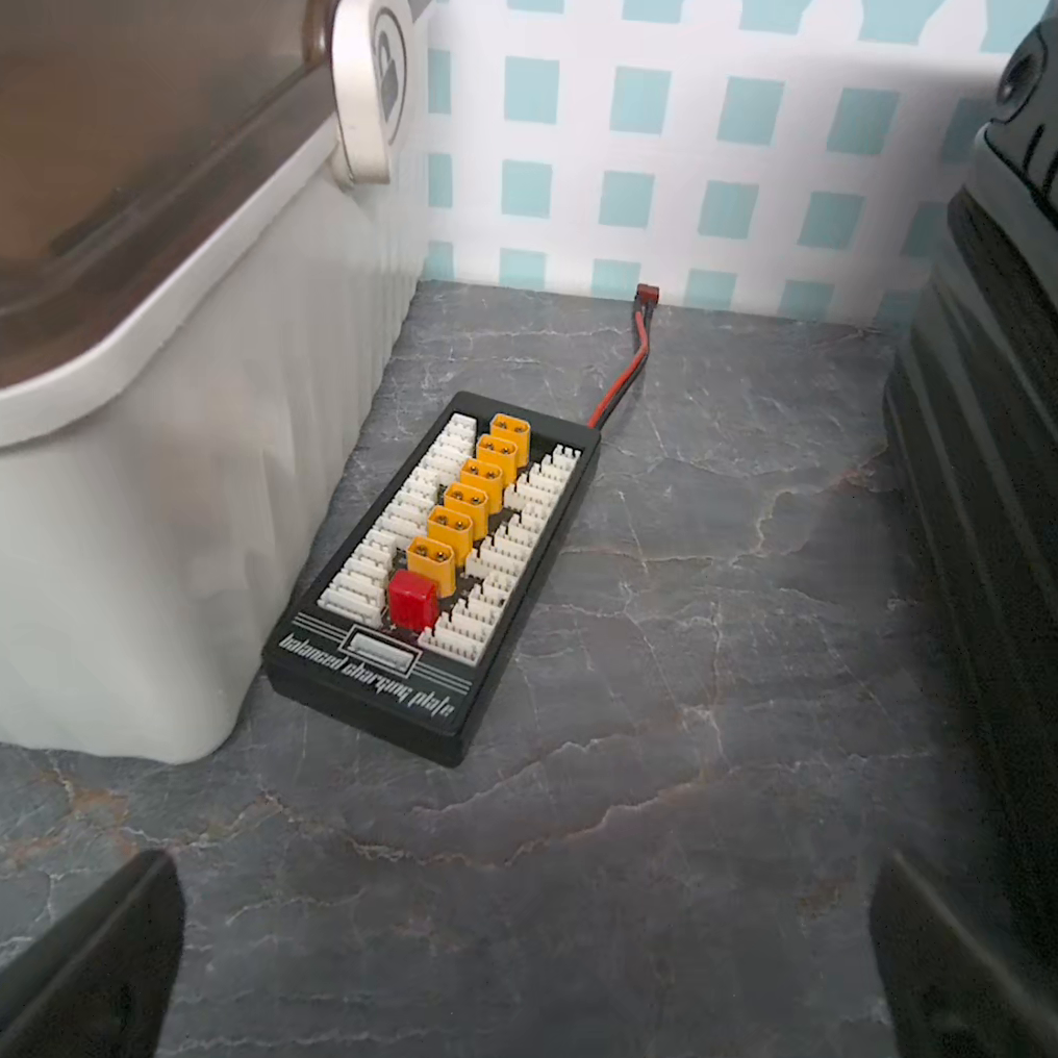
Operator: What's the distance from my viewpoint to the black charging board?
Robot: It's 20.4 centimeters away.
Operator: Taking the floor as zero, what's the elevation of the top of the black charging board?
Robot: It reaches 1.7 centimeters.
